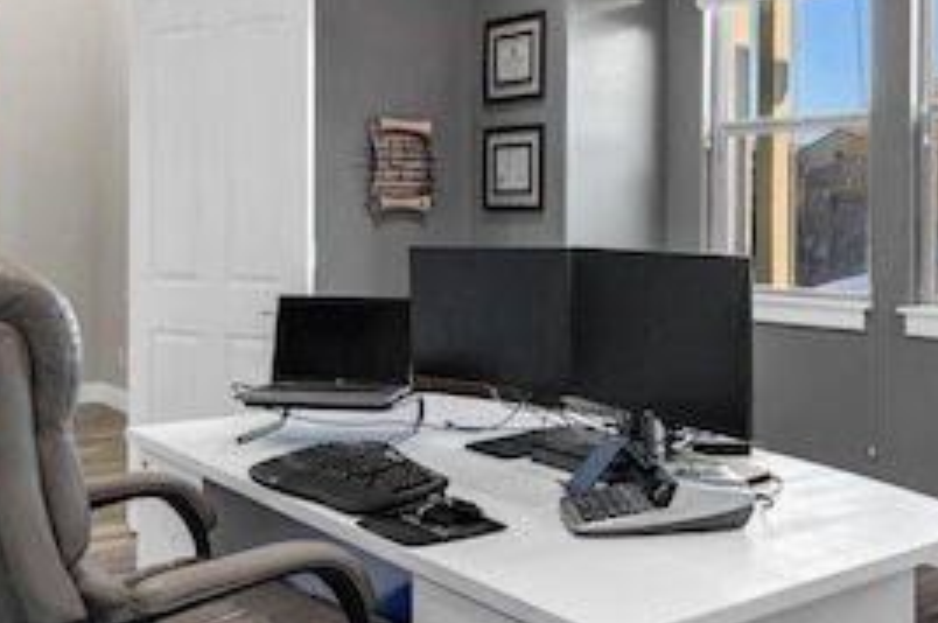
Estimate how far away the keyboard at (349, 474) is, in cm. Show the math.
Opposite edges: (250, 478), (446, 478)
True size ≈ 36.7 cm
Apparent size = 446 − 250 = 196 px
Focal length ≈ 1120 px
Depth = focal length × true size / apparent size = 1120 × 36.7 / 196 = 209.7 cm
